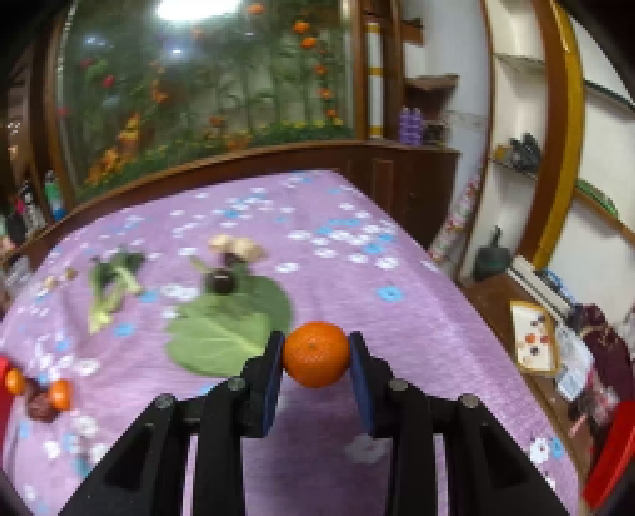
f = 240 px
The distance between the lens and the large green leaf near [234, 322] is 203mm.
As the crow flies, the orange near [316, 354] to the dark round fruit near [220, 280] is 166mm.
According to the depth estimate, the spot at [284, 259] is 290mm from the camera.
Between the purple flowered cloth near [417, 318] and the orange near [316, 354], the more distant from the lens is the purple flowered cloth.
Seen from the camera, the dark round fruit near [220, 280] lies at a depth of 233mm.
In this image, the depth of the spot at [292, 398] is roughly 155mm.
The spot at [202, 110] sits 940mm from the camera.
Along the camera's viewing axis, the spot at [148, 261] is 307mm out.
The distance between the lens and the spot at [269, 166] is 1130mm.
